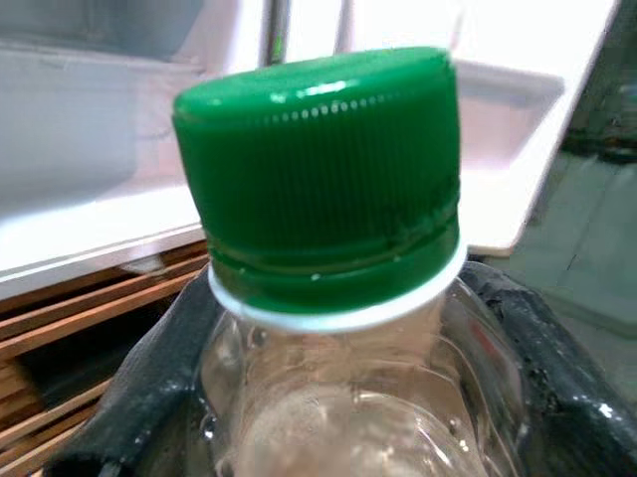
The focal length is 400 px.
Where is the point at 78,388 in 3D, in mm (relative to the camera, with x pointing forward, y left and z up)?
(430, 258, -164)

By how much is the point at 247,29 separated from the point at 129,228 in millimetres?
299

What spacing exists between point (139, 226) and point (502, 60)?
0.48 metres

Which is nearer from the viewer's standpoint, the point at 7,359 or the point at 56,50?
the point at 7,359

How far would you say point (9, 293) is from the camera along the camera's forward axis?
383 millimetres

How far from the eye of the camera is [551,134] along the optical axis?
19.45 inches

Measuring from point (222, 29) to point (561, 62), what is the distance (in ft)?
1.42

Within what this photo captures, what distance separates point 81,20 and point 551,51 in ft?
2.16

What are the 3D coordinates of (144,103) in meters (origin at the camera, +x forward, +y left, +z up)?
(0.600, 0.261, 0.196)

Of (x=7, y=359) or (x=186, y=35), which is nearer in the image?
(x=7, y=359)

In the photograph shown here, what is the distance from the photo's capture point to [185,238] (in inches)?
20.66

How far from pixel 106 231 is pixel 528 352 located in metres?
0.51

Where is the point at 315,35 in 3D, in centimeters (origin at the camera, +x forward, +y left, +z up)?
(47.0, 0.5, 23.4)

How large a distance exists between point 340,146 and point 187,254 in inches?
19.37

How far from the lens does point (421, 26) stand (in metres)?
0.47

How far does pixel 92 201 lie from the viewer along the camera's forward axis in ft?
1.75

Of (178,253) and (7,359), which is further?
(178,253)

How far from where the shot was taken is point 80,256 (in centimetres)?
43.2

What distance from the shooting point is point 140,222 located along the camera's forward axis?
0.51 m

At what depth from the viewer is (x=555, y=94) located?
0.48 meters

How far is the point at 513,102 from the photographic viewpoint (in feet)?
1.65
